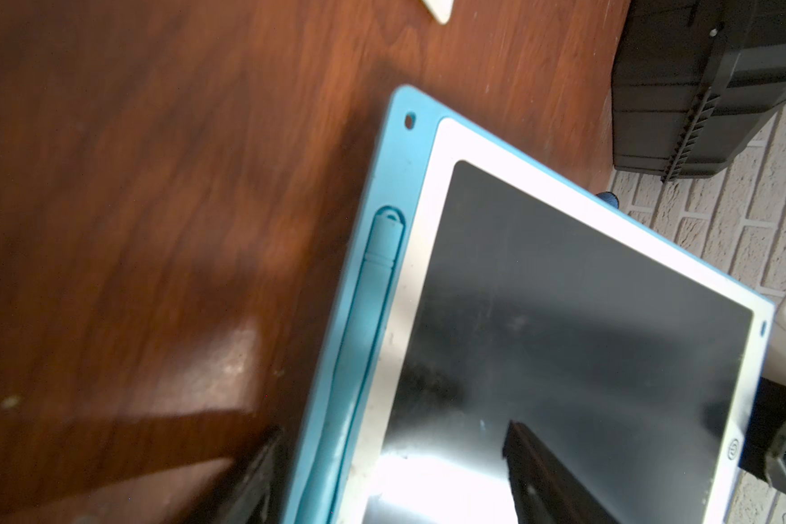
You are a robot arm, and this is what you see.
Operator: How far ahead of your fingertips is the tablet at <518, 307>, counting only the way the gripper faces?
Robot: Looking down the gripper's axis, the fingertips are behind the tablet at <518, 307> by 2.6 centimeters.
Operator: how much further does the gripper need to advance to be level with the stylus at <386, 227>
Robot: Projected onto the approach axis, the distance from the fingertips to the stylus at <386, 227> comes to 1.4 centimeters.
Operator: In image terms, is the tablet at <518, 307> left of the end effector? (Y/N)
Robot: N.
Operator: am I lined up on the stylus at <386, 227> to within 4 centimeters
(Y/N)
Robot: N.
